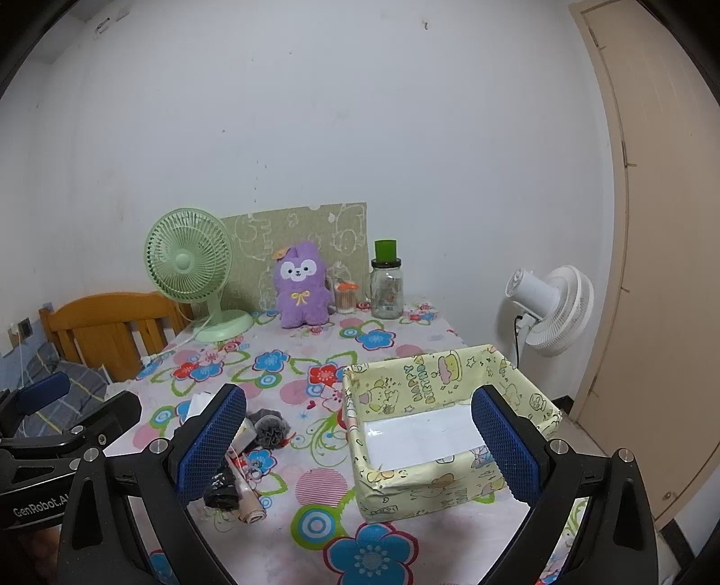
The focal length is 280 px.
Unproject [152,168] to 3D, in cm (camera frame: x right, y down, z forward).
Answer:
(-62.3, -42.6, 58.7)

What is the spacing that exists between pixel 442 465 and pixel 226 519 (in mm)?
229

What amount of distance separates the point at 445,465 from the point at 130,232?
0.990m

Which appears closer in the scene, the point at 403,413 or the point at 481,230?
the point at 403,413

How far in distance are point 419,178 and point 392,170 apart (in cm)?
7.8

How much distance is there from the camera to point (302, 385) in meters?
0.437

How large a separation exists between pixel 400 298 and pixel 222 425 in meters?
0.599

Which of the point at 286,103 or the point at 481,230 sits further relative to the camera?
the point at 481,230

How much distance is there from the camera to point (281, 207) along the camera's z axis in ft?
2.264

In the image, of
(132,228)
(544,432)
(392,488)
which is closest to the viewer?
(392,488)

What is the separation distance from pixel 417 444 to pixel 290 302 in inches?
17.83

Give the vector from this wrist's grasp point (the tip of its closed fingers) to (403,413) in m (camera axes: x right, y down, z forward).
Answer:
(0.058, 0.097, 0.204)

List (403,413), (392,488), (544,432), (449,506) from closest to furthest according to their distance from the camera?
(392,488) < (544,432) < (449,506) < (403,413)

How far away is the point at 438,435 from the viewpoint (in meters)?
0.305

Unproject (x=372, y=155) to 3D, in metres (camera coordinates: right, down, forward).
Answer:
(0.040, -0.410, 0.662)

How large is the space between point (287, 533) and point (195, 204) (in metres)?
0.792

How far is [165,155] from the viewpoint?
0.582 meters

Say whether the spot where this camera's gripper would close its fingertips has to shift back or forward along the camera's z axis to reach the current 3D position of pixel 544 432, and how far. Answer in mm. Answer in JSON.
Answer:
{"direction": "forward", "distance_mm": 59}

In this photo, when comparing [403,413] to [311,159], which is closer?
[403,413]

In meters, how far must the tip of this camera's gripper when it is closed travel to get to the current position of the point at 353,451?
0.102

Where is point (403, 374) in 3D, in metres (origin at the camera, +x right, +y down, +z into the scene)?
(0.054, 0.078, 0.316)

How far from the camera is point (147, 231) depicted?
0.654 meters

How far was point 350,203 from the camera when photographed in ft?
2.313

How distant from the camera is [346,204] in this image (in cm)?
70.5

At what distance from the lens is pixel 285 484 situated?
0.257m

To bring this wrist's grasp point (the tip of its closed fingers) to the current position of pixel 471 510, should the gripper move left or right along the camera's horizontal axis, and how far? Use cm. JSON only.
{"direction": "right", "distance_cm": 11.3}

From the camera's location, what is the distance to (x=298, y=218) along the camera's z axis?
70.6 centimetres
